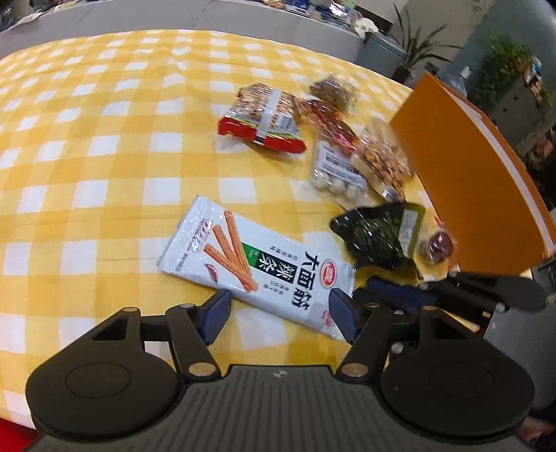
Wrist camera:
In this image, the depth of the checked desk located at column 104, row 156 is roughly 19.0 centimetres.
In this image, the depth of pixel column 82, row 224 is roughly 15.6 centimetres.
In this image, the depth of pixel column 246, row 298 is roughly 16.4 centimetres.
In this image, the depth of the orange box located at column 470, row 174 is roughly 24.6 centimetres.
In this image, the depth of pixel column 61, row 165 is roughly 17.1 centimetres.
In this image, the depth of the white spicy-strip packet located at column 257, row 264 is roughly 17.5 centimetres.
